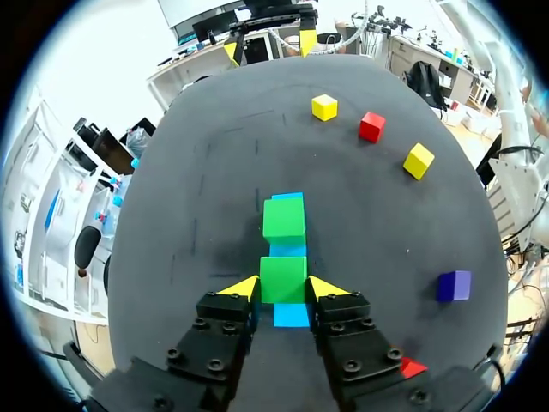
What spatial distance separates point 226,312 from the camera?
7.0 cm

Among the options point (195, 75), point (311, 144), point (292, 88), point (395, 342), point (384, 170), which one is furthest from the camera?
point (195, 75)

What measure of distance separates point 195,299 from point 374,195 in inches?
9.32

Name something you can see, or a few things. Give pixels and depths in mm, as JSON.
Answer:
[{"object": "blue cube", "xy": [292, 315], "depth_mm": 124}]

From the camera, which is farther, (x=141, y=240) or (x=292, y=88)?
(x=292, y=88)

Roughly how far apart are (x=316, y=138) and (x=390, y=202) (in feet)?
0.444

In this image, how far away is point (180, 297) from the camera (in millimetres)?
170

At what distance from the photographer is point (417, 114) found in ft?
0.812

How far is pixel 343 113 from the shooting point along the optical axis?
0.263 m

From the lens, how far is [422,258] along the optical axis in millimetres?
148

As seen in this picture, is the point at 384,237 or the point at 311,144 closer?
the point at 384,237

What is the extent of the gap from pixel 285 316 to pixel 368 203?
14.5 cm

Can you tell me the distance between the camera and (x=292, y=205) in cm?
13.4

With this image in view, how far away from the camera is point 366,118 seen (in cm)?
21.0

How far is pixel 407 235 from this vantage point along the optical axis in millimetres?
163

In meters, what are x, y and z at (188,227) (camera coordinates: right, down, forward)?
(-0.122, 0.023, 0.210)

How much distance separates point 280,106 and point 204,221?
0.240 m

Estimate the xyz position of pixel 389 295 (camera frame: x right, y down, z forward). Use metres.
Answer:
(0.104, 0.084, 0.140)
